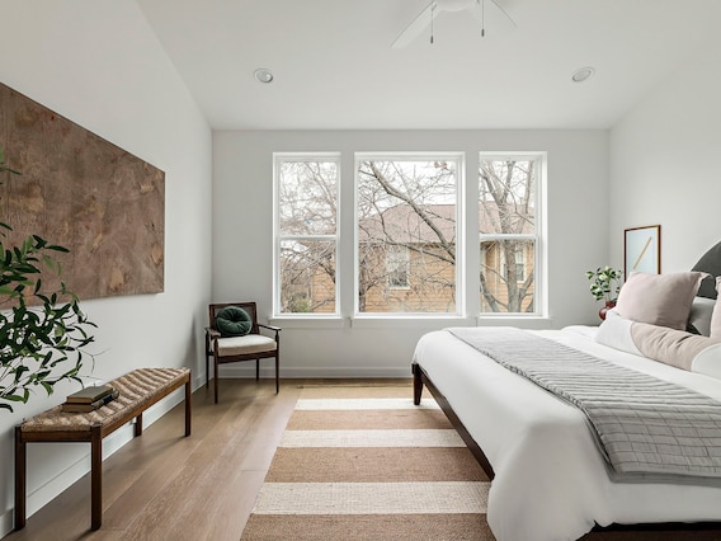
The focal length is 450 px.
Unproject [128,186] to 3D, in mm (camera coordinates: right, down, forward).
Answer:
(-1507, -548, 2867)

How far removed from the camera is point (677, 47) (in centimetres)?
347

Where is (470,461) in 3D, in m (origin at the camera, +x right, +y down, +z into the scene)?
(0.62, 1.08, 2.55)

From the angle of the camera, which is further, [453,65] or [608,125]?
[608,125]

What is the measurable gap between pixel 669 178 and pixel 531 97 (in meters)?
1.33

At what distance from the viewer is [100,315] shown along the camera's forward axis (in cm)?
254

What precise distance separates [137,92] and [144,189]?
2.17 feet

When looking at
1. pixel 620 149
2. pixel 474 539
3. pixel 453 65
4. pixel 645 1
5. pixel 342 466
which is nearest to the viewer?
pixel 474 539

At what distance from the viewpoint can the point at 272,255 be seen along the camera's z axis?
4.61 meters

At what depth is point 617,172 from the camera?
453 cm

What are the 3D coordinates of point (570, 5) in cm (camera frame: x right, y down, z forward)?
(144, -181, 312)

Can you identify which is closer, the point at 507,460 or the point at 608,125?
the point at 507,460

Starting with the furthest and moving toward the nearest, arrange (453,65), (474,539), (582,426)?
1. (453,65)
2. (474,539)
3. (582,426)

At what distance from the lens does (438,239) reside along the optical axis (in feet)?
15.7

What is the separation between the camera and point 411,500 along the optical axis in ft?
6.98

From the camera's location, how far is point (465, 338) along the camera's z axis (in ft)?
9.93

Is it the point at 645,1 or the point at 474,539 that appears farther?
the point at 645,1

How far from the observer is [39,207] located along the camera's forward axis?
2022 millimetres

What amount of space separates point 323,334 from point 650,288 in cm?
285

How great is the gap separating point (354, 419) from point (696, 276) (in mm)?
2393

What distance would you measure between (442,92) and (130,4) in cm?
252

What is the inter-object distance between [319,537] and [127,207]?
2.26 m

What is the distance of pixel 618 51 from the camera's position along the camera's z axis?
355 cm
